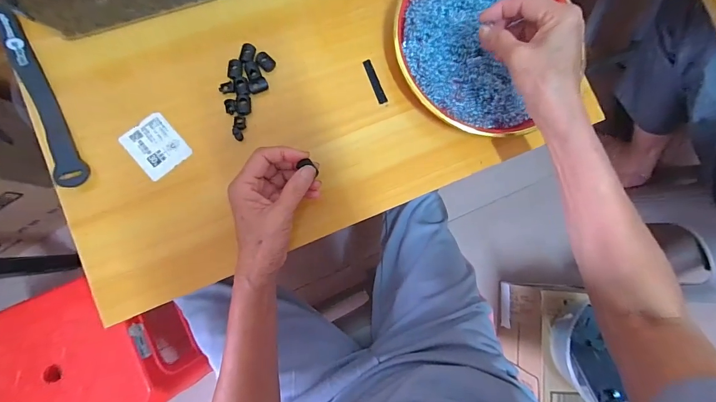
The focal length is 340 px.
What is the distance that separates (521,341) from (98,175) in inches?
33.54

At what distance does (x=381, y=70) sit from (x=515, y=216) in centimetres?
70.7

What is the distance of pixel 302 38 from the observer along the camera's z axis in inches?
15.22

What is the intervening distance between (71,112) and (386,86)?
1.086 ft

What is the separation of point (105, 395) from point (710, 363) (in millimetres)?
740

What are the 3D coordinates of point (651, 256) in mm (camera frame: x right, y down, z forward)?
(251, 48, 292)

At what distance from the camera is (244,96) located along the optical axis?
0.363 meters

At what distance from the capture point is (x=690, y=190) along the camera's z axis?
71.7 centimetres

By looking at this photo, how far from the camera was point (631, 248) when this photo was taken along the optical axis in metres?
0.294

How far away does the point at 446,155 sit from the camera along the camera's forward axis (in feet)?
1.256

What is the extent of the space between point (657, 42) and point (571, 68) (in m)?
0.540

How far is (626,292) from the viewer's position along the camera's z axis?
29.6 centimetres

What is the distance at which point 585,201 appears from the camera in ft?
1.008

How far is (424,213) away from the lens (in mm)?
599

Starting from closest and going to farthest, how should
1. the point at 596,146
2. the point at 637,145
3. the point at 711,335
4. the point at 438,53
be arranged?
the point at 596,146
the point at 438,53
the point at 637,145
the point at 711,335

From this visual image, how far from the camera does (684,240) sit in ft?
2.504

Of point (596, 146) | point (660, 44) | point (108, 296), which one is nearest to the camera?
point (596, 146)

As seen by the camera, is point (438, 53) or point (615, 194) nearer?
point (615, 194)

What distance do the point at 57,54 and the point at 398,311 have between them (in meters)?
0.520

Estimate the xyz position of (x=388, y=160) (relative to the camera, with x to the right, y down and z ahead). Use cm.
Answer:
(3.4, -4.5, 38.2)

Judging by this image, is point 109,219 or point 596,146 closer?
point 596,146

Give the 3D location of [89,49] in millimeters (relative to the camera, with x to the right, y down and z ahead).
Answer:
(-287, -162, 365)

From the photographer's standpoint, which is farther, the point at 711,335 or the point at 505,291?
the point at 711,335
